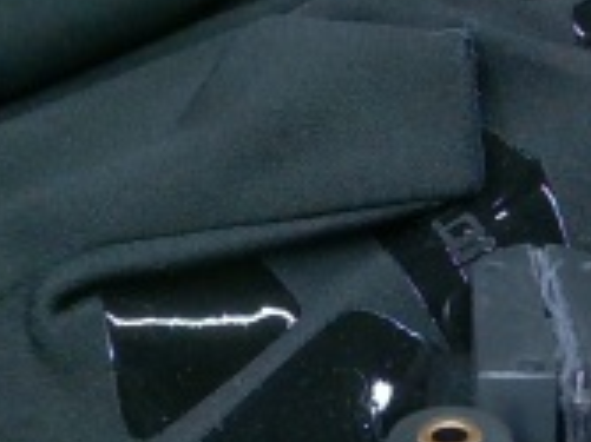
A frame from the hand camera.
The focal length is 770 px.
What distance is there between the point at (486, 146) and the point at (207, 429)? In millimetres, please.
About 58 millimeters, straight-line.
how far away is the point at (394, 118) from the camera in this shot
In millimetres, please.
118 millimeters from the camera.
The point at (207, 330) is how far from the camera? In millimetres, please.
Roughly 112 millimeters from the viewpoint.
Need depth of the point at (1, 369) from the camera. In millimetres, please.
121 millimeters.
